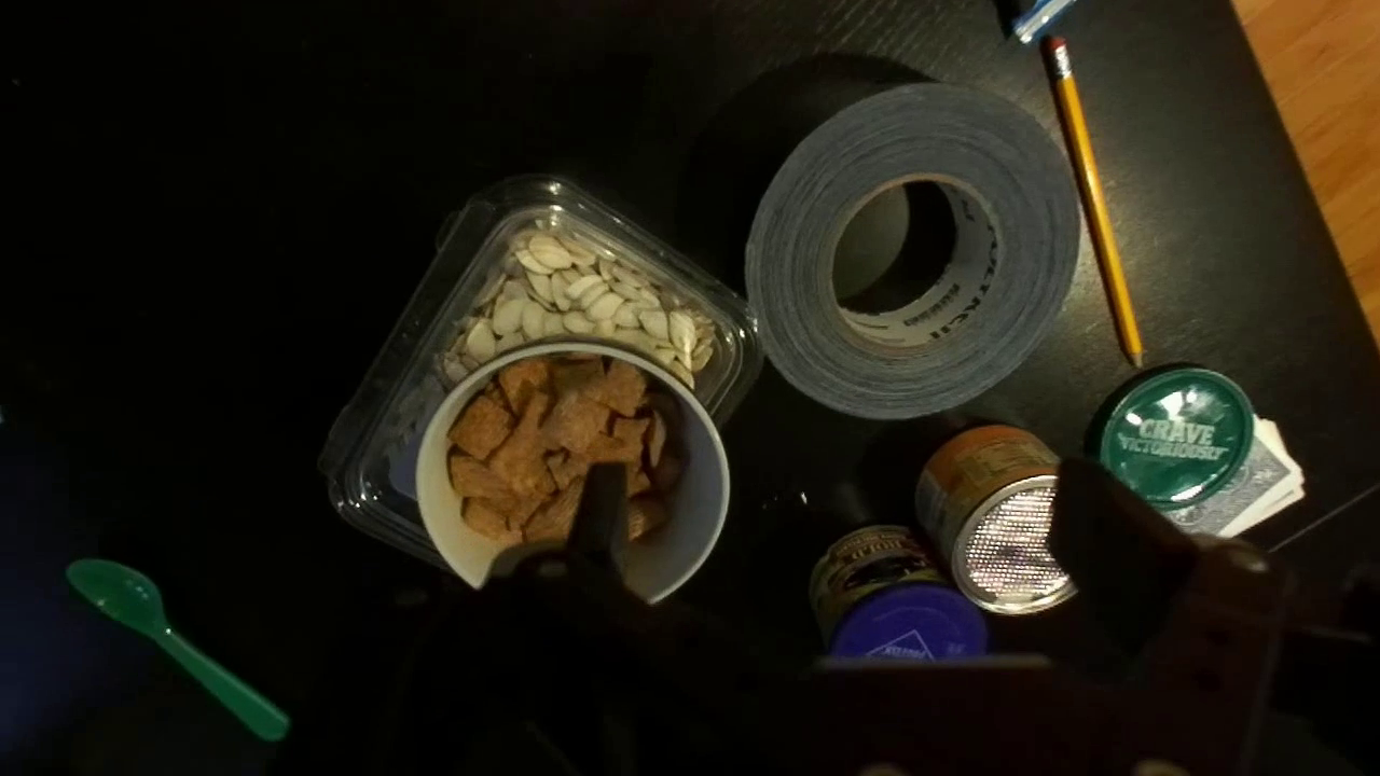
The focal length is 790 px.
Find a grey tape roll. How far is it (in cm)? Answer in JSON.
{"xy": [902, 362], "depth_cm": 37.9}
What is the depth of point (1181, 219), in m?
0.413
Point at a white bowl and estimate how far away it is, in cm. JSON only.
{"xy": [668, 553], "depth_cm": 31.7}
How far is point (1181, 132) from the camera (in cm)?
39.4
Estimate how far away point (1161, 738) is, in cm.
7.3
